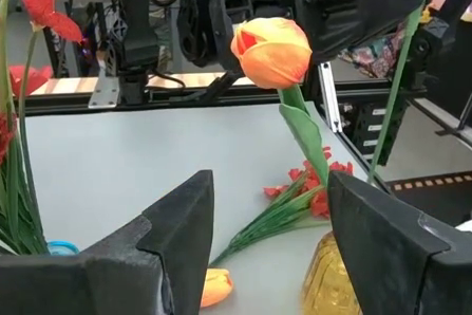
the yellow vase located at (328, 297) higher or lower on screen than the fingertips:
lower
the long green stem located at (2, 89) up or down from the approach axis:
up
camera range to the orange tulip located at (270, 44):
15.3 cm
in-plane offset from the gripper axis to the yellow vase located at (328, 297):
right 7.3 cm, down 20.3 cm
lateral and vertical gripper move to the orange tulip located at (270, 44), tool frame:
right 0.3 cm, up 3.8 cm
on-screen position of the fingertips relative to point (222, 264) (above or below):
above
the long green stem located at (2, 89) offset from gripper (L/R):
left 11.2 cm
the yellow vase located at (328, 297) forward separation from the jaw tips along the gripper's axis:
15.0 cm
